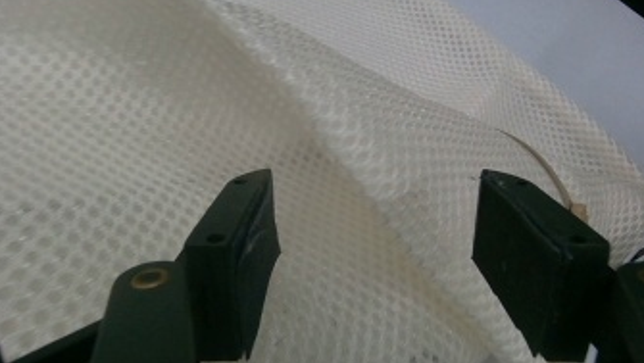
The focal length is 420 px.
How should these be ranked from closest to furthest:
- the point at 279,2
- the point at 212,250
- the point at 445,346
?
the point at 212,250, the point at 445,346, the point at 279,2

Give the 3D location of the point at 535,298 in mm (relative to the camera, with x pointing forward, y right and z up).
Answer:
(76, 39, -22)

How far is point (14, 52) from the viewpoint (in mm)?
154

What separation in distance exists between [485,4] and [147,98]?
22.5 centimetres

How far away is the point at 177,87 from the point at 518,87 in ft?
0.568

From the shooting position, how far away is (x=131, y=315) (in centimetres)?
6.4

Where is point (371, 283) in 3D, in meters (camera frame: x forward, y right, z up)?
(0.143, 0.017, -0.035)

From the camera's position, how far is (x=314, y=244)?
0.151 meters

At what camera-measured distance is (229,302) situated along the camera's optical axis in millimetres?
75

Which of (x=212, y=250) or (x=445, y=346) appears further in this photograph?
(x=445, y=346)

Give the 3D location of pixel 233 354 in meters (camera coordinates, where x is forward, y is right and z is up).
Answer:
(0.078, -0.016, -0.032)

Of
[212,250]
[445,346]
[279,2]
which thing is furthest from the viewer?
[279,2]

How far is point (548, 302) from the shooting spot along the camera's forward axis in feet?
0.234

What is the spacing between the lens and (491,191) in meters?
0.093

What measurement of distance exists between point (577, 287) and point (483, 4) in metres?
0.254

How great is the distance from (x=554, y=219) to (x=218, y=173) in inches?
4.63

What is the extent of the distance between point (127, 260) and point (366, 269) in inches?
3.02

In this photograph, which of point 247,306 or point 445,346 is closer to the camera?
point 247,306

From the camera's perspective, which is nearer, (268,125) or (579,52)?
(268,125)

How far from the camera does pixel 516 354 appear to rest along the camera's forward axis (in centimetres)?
12.7

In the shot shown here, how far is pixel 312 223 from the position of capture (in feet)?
0.516

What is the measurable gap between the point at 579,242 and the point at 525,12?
10.45 inches

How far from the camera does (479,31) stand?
23.8 centimetres
